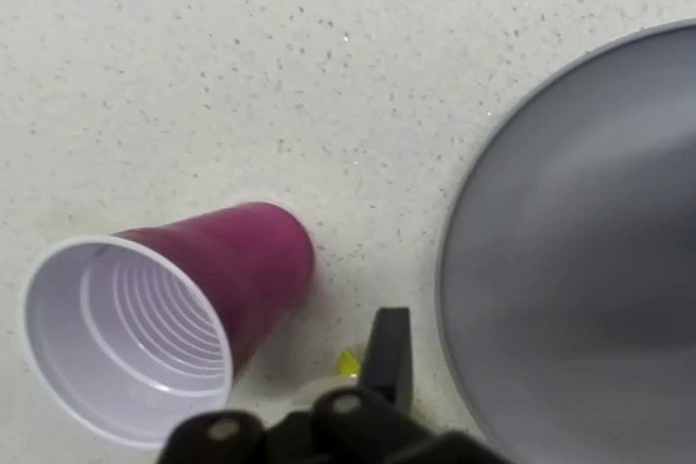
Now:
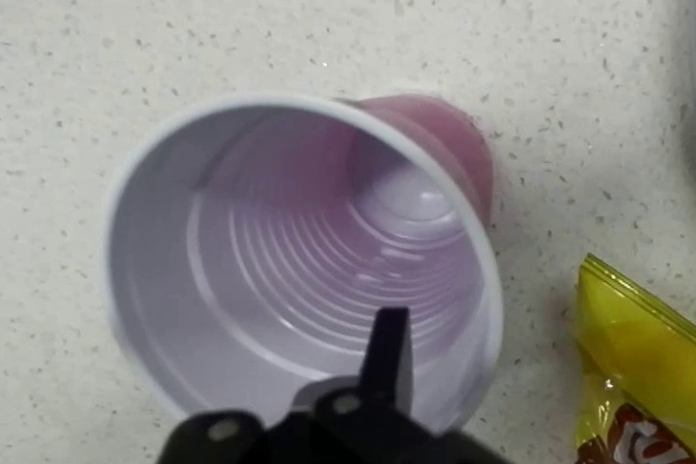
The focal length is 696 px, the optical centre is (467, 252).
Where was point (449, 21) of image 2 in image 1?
[310, 170]
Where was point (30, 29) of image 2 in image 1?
[34, 66]
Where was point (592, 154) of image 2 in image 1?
[377, 281]
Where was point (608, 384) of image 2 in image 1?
hidden
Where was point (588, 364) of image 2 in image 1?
hidden
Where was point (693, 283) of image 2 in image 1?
[420, 381]
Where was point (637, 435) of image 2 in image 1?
out of view
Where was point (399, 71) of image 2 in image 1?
[271, 187]
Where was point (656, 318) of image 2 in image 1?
hidden
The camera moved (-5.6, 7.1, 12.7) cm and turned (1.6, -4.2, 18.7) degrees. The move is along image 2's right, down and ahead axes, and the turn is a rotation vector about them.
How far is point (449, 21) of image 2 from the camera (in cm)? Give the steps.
In image 1: (310, 170)
Lens distortion: small
Without the rotation = (310, 170) rotated by (-1.6, 4.2, -18.7) degrees = (348, 236)
Disparity in y = 236 - 21 = 215 px
Pixels from centre = 236 - 252 = -16 px
Depth = (focal length * move down - pixels from centre * move ahead) / disparity = (696 * 7.1 - (-16) * 12.7) / 215 = (4941.6 - (-203.2)) / 215 = 5144.8 / 215 = 23.9 cm
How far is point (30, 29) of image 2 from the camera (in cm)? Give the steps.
In image 1: (34, 66)
Lens distortion: small
Without the rotation = (34, 66) rotated by (-1.6, 4.2, -18.7) degrees = (71, 227)
Disparity in y = 227 - 29 = 198 px
Pixels from centre = 227 - 252 = -25 px
Depth = (focal length * move down - pixels from centre * move ahead) / disparity = (696 * 7.1 - (-25) * 12.7) / 198 = (4941.6 - (-317.5)) / 198 = 5259.1 / 198 = 26.6 cm
